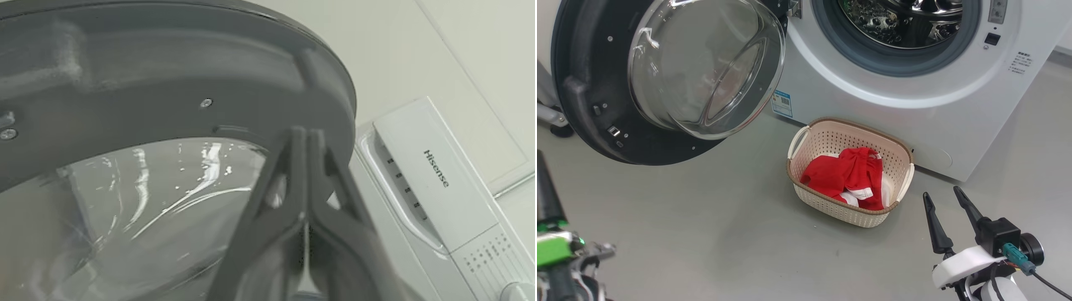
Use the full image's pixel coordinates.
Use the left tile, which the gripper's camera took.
the point at [517, 116] distance to camera: 100.8 cm.
dist the point at [419, 195] to the point at [495, 162]: 48.0 cm.
the point at [419, 195] camera range: 60.8 cm.
closer one (the point at [481, 126], the point at [516, 286]): The point at [516, 286].
the point at [495, 162] camera range: 99.8 cm.
point-to-point distance the point at [516, 286]–the point at [503, 116]: 57.3 cm.
distance from camera to the point at [392, 89]: 105.0 cm.
